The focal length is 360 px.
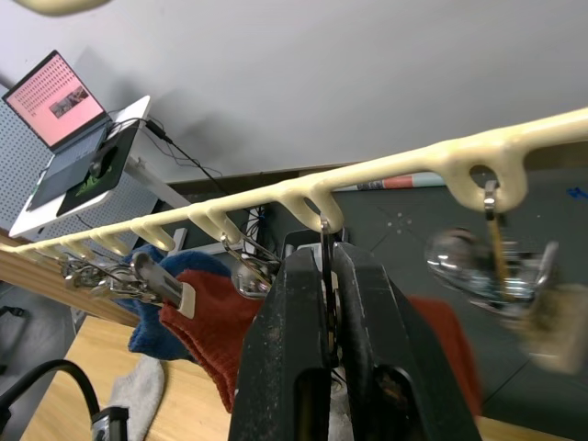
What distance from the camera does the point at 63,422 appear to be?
0.47 m

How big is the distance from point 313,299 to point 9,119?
171.5 cm

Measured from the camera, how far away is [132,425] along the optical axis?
1.328 feet

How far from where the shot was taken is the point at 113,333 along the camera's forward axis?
20.20 inches

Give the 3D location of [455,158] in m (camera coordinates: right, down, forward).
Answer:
(0.034, -0.013, 0.075)

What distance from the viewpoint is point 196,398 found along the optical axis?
0.39m

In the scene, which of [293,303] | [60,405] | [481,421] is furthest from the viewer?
[60,405]

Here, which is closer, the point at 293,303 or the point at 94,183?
the point at 293,303

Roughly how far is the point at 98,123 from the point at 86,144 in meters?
0.08

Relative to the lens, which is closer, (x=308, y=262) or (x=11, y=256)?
(x=308, y=262)

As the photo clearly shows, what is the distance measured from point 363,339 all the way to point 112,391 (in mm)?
497

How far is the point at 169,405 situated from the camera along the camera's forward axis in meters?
0.40

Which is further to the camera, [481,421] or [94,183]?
[94,183]

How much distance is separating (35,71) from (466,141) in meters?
1.38

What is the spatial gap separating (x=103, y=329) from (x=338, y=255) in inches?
21.90

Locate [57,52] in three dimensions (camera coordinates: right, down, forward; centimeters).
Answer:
(-70.2, -49.3, 104.8)

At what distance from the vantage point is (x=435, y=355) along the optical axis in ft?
0.21

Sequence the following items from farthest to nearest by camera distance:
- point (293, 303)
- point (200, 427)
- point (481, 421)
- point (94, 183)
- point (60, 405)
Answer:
1. point (94, 183)
2. point (60, 405)
3. point (200, 427)
4. point (481, 421)
5. point (293, 303)

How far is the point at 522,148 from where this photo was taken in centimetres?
6.9

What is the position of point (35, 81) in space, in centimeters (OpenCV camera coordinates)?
(-81.1, -43.1, 110.8)

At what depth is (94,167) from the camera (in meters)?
0.97

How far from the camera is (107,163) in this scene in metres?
0.98

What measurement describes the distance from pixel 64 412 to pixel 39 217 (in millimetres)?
787
